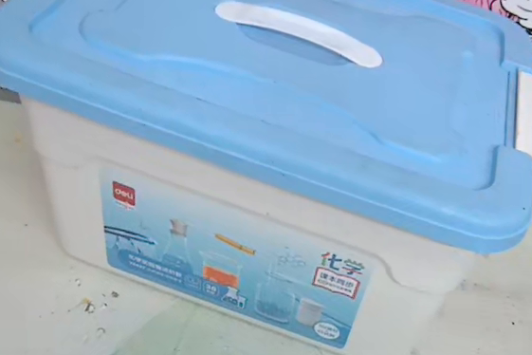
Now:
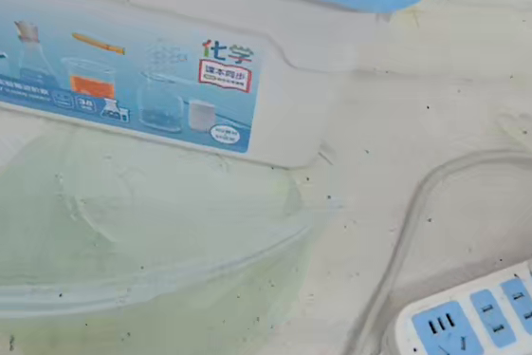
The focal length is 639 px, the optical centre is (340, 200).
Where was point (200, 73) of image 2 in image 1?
[315, 278]
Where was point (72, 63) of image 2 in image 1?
[208, 256]
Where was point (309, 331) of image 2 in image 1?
out of view
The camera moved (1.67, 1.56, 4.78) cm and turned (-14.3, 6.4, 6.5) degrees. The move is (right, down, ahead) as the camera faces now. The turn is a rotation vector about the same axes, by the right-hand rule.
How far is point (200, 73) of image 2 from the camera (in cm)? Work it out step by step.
Match in image 1: (315, 278)
Lens distortion: small, but non-square pixels can throw off triangulation
Depth by eye ~ 36.7 cm
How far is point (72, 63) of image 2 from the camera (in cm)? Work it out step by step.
Match in image 1: (208, 256)
Lens distortion: small, but non-square pixels can throw off triangulation
Depth by eye ~ 37.1 cm
